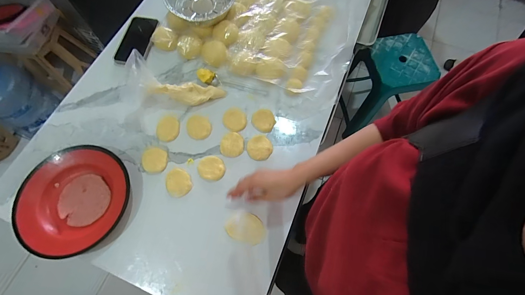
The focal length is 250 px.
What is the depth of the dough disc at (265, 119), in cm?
58.7
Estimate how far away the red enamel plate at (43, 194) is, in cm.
49.7
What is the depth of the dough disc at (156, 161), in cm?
54.6
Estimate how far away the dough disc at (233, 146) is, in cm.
55.9
